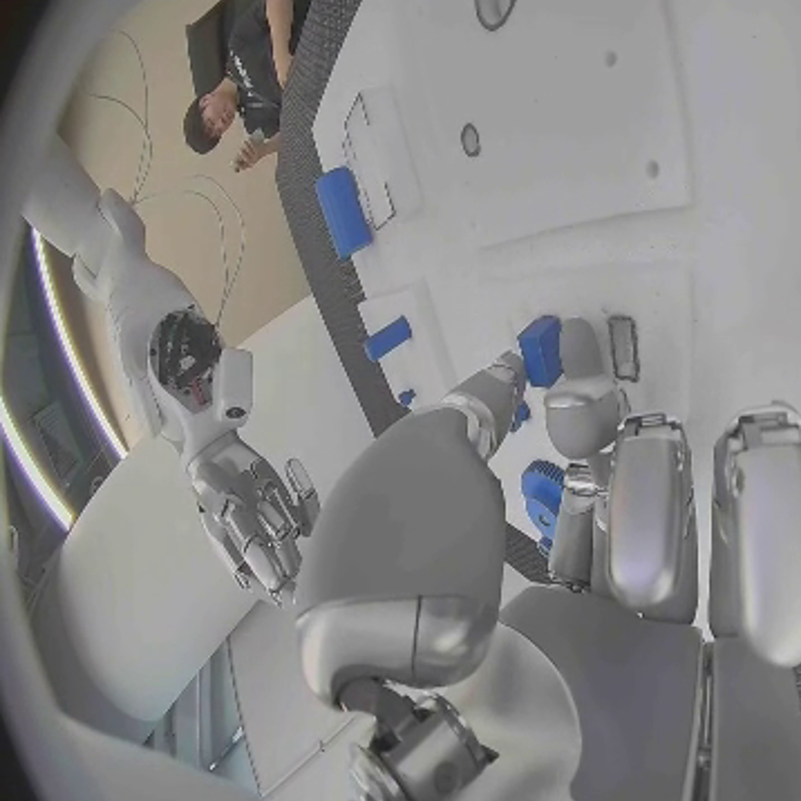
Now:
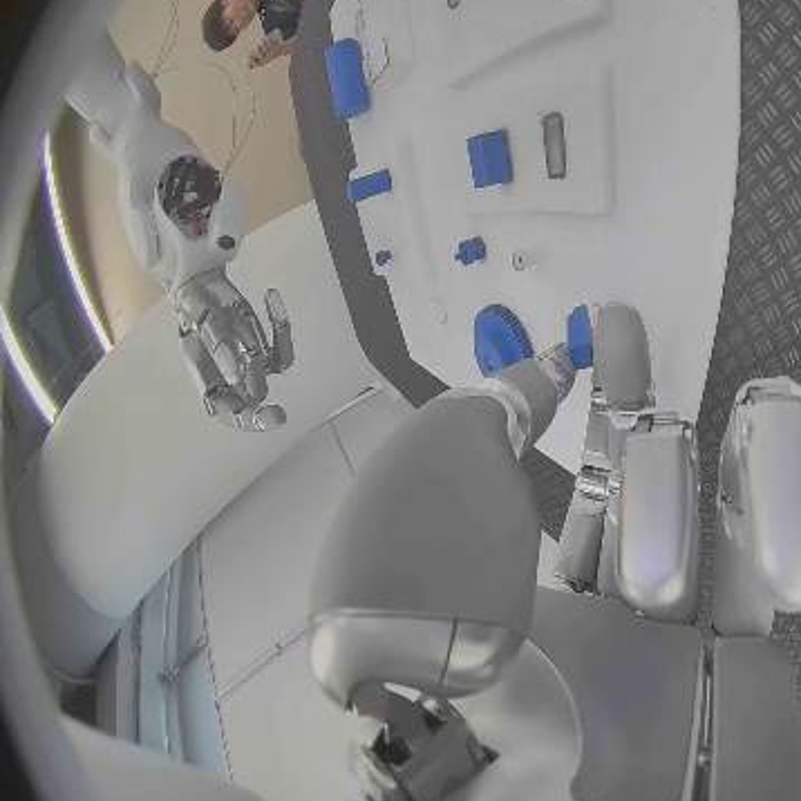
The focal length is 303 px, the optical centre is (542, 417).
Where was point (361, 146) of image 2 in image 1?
[368, 280]
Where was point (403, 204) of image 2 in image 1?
[426, 350]
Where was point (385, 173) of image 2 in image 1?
[403, 321]
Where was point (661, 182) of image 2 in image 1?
[744, 396]
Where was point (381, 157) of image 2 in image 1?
[395, 303]
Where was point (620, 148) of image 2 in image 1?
[701, 358]
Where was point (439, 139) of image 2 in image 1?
[466, 297]
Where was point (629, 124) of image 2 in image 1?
[714, 335]
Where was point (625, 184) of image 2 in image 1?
[704, 393]
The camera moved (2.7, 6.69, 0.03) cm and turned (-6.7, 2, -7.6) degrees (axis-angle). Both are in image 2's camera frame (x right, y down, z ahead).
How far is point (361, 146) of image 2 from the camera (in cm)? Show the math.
Same point in image 1: (368, 280)
Lens distortion: too large to triangulate
Depth ≈ 24.3 cm
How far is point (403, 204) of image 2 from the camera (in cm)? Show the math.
Same point in image 1: (426, 350)
Lens distortion: too large to triangulate
Depth ≈ 21.9 cm
